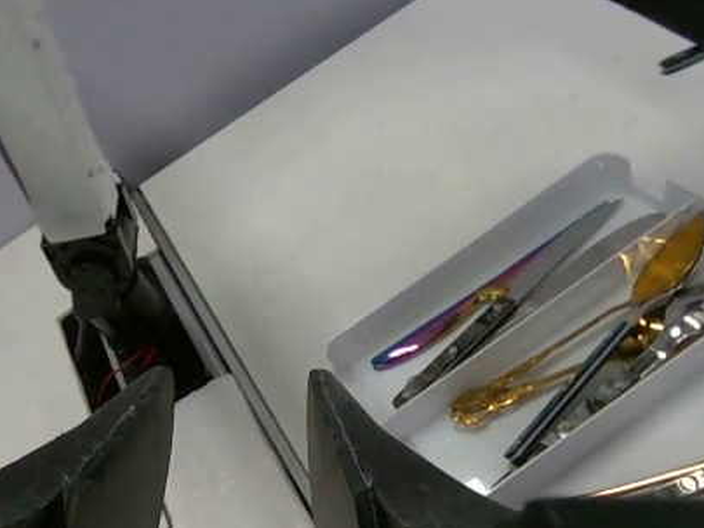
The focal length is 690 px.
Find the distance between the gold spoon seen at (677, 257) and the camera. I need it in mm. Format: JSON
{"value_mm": 427}
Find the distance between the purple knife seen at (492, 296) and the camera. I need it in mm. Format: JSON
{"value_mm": 493}
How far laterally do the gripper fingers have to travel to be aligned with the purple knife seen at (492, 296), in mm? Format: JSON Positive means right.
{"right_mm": 170}
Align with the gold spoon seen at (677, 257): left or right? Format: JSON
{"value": "right"}
